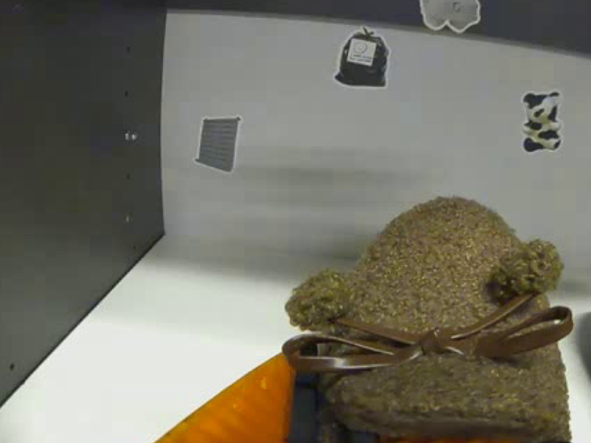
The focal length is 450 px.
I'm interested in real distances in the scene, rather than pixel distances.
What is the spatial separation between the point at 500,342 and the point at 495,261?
0.05m

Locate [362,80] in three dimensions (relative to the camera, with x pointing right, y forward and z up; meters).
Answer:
(0.051, 0.321, 0.122)

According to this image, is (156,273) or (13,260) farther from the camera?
(156,273)

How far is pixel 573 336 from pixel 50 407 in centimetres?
35.5

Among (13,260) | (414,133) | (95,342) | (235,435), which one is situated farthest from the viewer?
(414,133)

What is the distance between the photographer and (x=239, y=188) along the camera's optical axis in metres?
0.39

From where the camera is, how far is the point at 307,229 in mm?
398

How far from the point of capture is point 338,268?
398 millimetres

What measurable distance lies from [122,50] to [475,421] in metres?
0.30

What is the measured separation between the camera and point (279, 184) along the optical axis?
1.243ft

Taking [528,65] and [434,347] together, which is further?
[528,65]

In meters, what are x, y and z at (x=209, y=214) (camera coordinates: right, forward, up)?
(-0.080, 0.405, 0.006)

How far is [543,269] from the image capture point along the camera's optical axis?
141 millimetres

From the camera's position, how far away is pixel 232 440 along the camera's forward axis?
0.321 feet

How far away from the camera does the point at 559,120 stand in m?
0.31

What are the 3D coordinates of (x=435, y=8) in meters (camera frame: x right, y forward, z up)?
(0.104, 0.281, 0.177)

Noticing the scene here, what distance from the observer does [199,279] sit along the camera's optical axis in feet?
1.16

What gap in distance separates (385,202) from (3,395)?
33.1 cm

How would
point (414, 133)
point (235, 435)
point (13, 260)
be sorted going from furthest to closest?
point (414, 133), point (13, 260), point (235, 435)

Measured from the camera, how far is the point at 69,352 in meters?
0.24

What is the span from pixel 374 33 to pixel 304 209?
179 mm

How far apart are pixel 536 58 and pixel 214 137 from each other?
0.911 feet

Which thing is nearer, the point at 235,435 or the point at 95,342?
the point at 235,435
